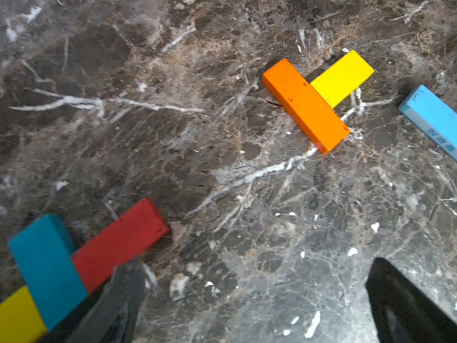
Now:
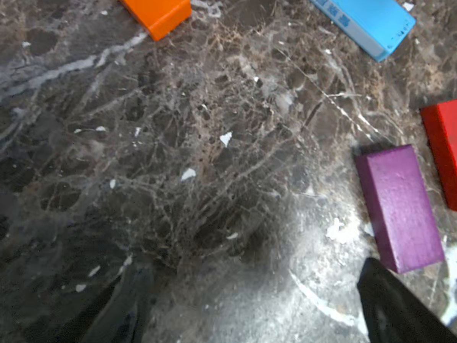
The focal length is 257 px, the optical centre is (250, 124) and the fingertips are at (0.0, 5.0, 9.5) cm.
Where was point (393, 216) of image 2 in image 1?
out of view
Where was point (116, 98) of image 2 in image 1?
[300, 192]
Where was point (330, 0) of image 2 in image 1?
[441, 134]
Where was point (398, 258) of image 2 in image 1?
out of view
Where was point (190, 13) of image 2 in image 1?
[344, 136]
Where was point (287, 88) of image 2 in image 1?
[413, 192]
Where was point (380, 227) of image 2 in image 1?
out of view
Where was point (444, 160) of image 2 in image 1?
out of view
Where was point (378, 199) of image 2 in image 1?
out of view
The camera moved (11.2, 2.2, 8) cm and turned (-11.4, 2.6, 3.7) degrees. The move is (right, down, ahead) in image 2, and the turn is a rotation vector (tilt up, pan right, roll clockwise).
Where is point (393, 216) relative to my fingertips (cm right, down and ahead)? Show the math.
Same point in image 1: out of view, so can't triangulate
Estimated depth ~ 13.8 cm
Right of the camera ~ 7.7 cm
Down from the camera ~ 4.7 cm
From the fingertips = (right, down, depth) - fingertips = (7.7, 4.7, 13.8) - (0.0, 5.0, 9.5) = (7.7, -0.3, 4.3) cm
Would the fingertips close on that exact spot? no
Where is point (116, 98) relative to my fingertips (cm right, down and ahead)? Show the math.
Same point in image 1: (300, 192)
Lens distortion: small
Without the rotation = (300, 192) rotated by (11.4, -2.6, -3.7) degrees = (289, 136)
Shift in x = 289 - 116 = 173 px
Pixels from centre = 289 - 250 = 39 px
Depth = (focal length * move right - pixels from centre * move ahead) / shift = (257 * 11.2 - 39 * 8) / 173 = (2878.4 - 312) / 173 = 2566.4 / 173 = 14.8 cm
Right of the camera = (x - centre x) * depth / focal length = (116 - 250) * 14.8 / 257 = -7.7 cm
Down from the camera = (y - centre y) * depth / focal length = (98 - 124) * 14.8 / 257 = -1.5 cm
From the fingertips = (right, down, depth) - fingertips = (-7.7, -1.5, 14.8) - (0.0, 5.0, 9.5) = (-7.7, -6.5, 5.3) cm
Would the fingertips close on that exact spot? no
